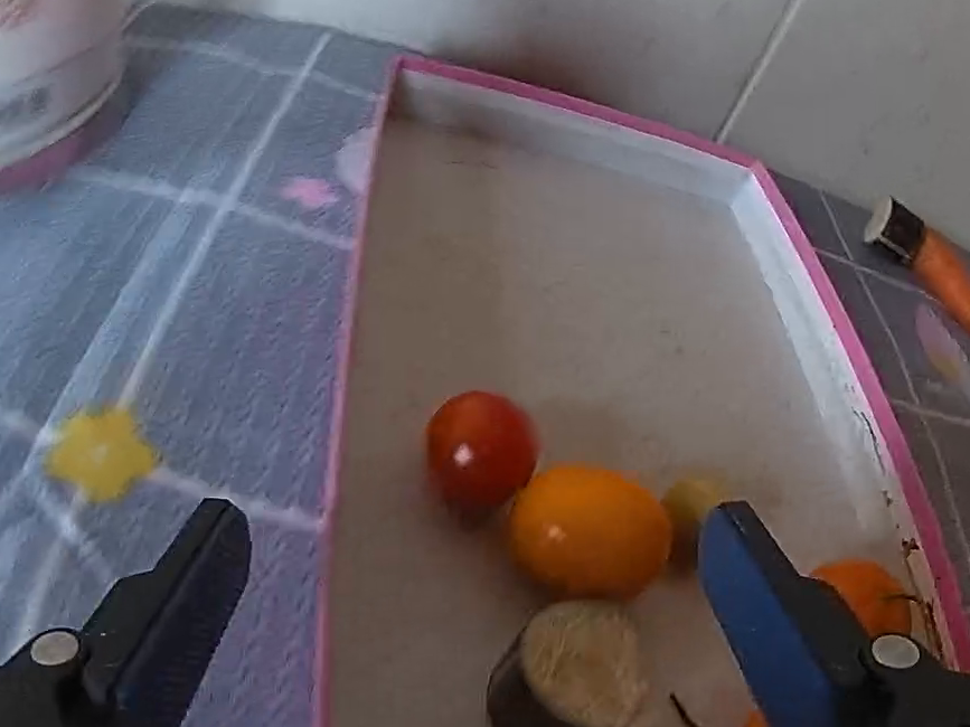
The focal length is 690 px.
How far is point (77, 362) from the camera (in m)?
0.167
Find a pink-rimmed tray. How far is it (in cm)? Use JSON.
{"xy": [604, 268], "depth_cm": 26.4}
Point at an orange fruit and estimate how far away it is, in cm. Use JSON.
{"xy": [586, 530], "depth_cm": 14.8}
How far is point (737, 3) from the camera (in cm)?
33.5
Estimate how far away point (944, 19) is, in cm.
32.0
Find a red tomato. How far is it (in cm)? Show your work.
Location: (480, 440)
Edges: (434, 481), (526, 415)
Span in the image = √((526 − 434)² + (481 − 415)²) = 113 px
Physical span ≈ 2.8 cm
Depth = focal length × physical span / span in the image = 690 × 2.8 / 113 = 17.1 cm
